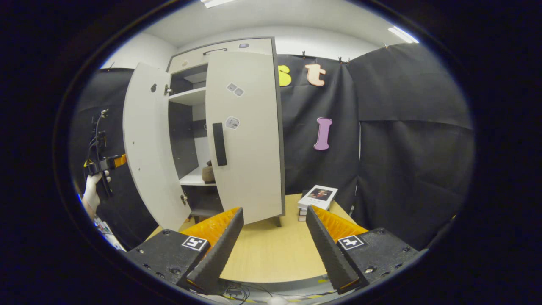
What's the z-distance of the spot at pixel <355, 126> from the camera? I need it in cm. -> About 99.8 cm
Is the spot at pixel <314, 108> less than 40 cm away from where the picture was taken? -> No
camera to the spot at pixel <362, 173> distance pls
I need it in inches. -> About 40.7 in
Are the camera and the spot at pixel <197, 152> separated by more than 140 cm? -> No
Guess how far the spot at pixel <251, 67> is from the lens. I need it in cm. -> About 39.0 cm
